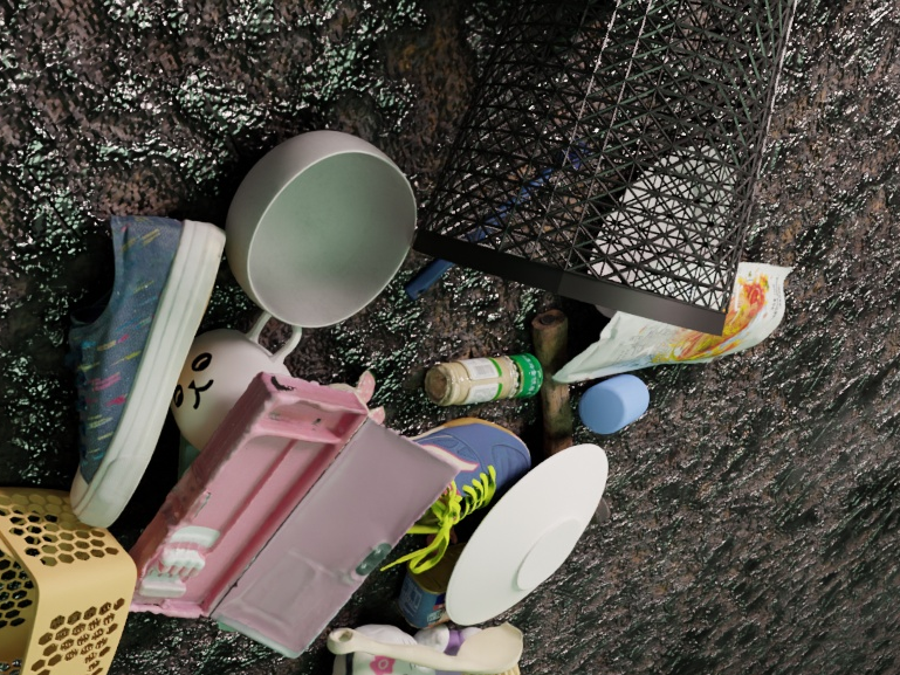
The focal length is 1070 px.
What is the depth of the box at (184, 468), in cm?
88.8
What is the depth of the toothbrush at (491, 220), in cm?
86.4
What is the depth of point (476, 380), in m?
0.933
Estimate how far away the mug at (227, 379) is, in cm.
78.1
